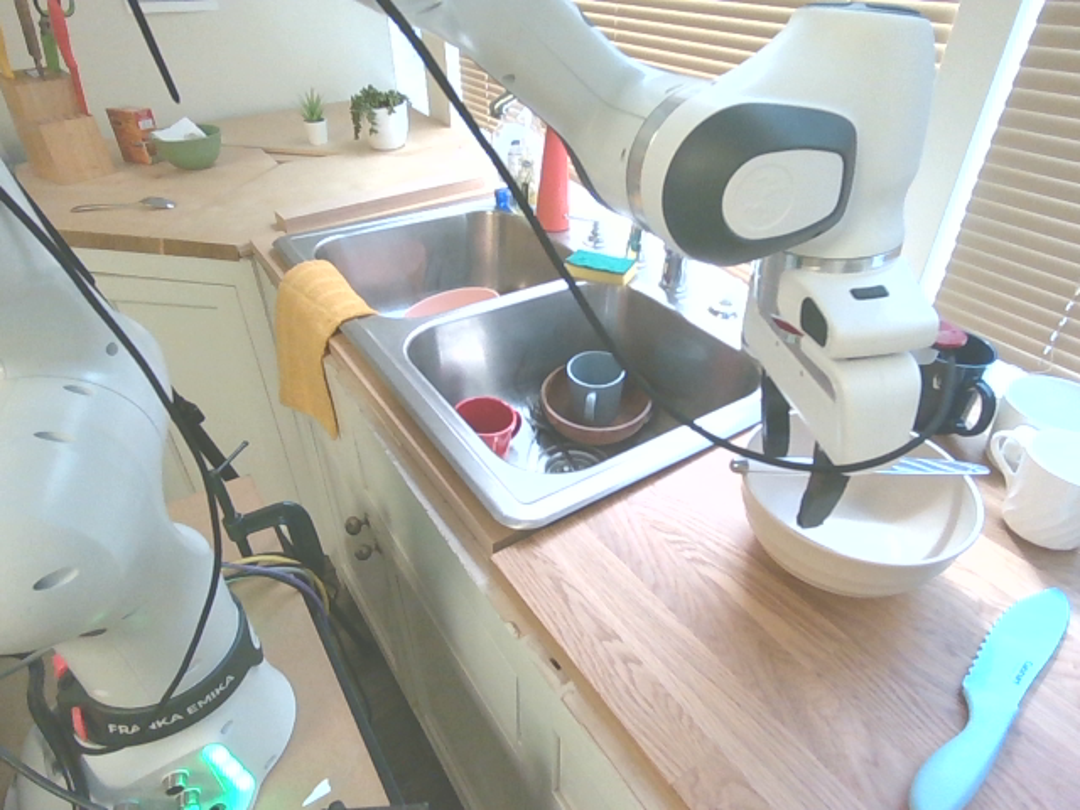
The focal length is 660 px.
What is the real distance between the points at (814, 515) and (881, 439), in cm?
11.7
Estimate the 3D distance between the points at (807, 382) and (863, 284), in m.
0.081
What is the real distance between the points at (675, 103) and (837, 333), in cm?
15.7
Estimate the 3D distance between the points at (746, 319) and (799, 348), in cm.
10.0
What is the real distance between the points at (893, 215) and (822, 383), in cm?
10.9
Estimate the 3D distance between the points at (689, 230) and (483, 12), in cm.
16.0
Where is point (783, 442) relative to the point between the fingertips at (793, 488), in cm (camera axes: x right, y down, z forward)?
0.0, -3.6, 2.4
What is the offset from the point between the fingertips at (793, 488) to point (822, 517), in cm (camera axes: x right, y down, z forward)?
0.3, 1.6, -4.9
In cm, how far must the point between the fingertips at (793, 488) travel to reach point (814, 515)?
5.3
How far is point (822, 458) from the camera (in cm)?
46.0
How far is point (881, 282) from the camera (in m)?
0.397
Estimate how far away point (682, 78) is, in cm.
39.4
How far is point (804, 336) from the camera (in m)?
0.424
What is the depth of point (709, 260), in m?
0.369
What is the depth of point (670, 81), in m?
0.391
